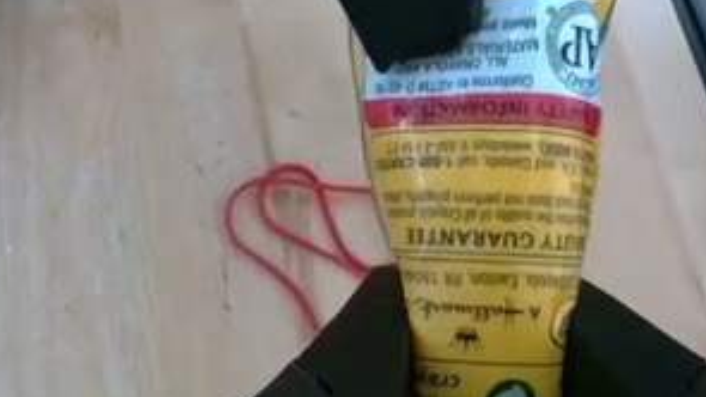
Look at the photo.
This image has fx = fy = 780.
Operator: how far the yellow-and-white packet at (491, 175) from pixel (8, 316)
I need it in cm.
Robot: 21.6
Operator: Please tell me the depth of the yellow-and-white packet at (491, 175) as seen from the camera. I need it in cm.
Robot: 8.8
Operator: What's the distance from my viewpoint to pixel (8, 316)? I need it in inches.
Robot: 10.2
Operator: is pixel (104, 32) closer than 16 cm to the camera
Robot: No
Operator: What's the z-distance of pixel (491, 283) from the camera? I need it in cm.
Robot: 8.8
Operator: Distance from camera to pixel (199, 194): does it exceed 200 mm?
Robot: Yes
